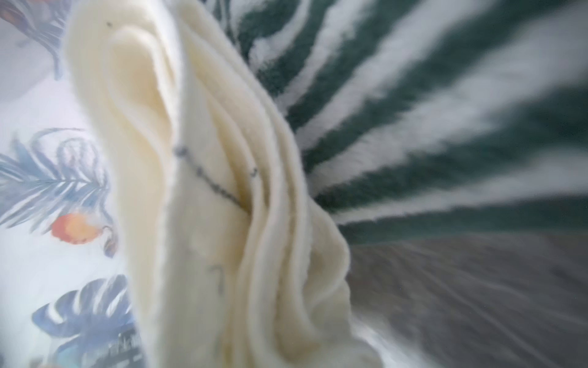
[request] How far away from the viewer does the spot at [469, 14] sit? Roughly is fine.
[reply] About 5 cm from the camera.
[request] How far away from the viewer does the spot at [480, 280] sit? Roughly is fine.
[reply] About 6 cm from the camera.
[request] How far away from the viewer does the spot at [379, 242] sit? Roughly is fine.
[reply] About 9 cm from the camera.
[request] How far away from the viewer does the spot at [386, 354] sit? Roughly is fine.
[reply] About 9 cm from the camera.
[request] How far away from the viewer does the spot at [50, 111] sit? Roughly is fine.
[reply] About 46 cm from the camera.
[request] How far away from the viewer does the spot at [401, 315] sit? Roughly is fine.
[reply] About 9 cm from the camera.
